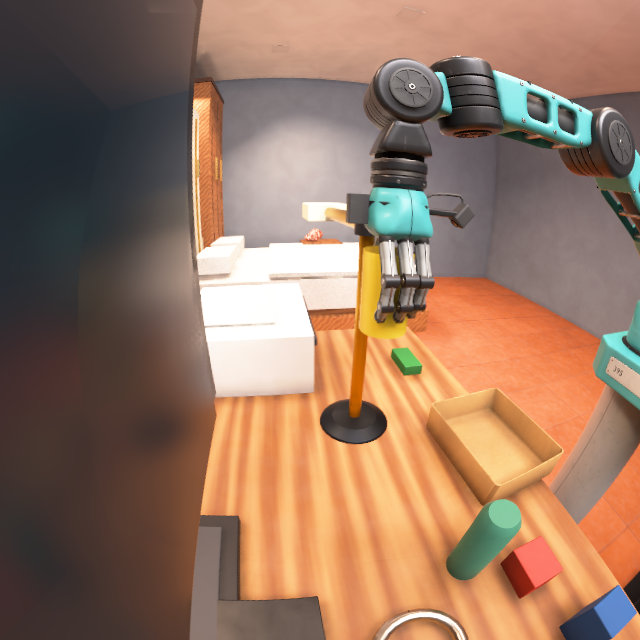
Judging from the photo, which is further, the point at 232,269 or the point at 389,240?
the point at 232,269

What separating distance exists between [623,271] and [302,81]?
173.98 inches

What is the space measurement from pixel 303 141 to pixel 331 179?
2.081 ft

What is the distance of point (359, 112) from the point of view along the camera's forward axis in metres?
3.452

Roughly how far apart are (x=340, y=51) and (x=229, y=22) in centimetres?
124.1

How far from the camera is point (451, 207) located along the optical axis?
4.137m

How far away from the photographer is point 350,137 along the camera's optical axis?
3580mm

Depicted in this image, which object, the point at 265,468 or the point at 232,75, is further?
the point at 232,75

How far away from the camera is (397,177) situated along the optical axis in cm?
26.5

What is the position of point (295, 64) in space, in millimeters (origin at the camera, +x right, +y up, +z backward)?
(-285, 2972, -2723)

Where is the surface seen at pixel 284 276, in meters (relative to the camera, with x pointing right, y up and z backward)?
(-0.273, 0.335, -2.352)

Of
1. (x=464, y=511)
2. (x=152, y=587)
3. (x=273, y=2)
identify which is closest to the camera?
(x=152, y=587)

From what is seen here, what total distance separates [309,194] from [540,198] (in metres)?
3.162

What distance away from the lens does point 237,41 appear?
205.1cm

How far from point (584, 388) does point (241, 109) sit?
183.95 inches

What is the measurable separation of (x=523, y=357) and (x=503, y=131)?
8.176 ft

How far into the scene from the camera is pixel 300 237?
402.5 cm

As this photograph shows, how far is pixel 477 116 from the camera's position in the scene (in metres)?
0.231

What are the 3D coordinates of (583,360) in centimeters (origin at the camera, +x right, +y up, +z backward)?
(240.1, -36.9, -207.7)

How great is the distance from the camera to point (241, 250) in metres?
3.253

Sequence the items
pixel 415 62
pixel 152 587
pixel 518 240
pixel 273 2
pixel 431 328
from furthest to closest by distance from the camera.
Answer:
pixel 518 240, pixel 431 328, pixel 273 2, pixel 415 62, pixel 152 587

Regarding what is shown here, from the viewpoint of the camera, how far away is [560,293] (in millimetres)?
3067
